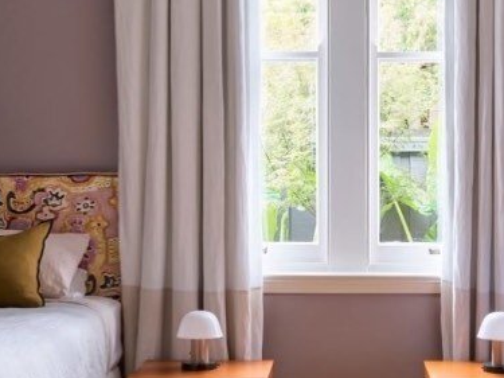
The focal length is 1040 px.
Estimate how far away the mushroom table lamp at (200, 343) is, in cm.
369.5
